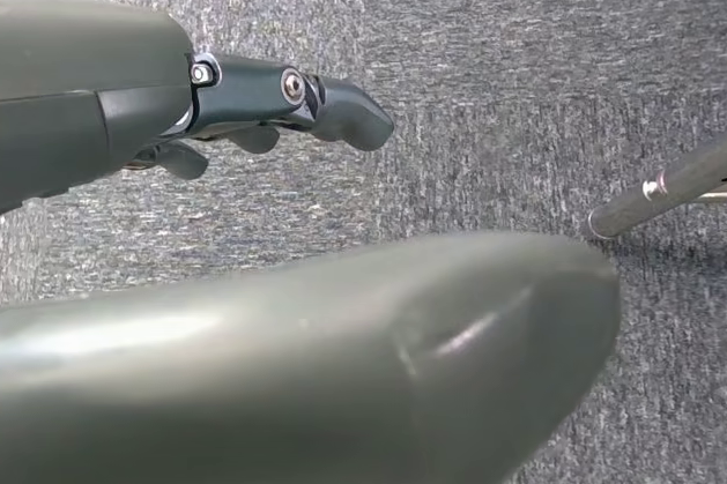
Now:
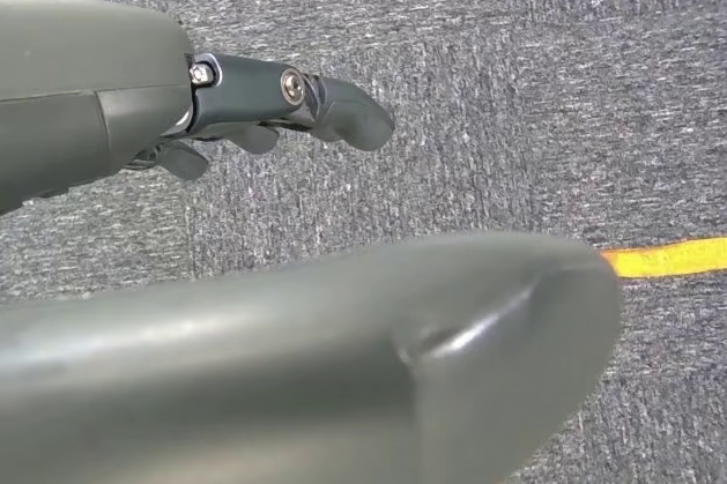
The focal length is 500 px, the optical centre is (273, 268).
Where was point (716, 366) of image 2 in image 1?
out of view
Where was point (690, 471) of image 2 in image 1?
out of view
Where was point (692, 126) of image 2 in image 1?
out of view
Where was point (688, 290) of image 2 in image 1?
out of view
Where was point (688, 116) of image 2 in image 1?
out of view
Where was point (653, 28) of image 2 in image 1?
out of view
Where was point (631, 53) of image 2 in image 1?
out of view
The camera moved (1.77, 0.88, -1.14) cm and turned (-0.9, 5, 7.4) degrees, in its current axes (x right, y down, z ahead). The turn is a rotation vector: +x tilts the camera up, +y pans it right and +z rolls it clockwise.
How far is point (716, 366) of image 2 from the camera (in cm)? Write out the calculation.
Match in image 1: out of view, so can't triangulate
Estimated depth: about 42.2 cm
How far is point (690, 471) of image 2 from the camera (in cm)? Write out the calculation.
Match in image 1: out of view, so can't triangulate
Estimated depth: about 42.2 cm
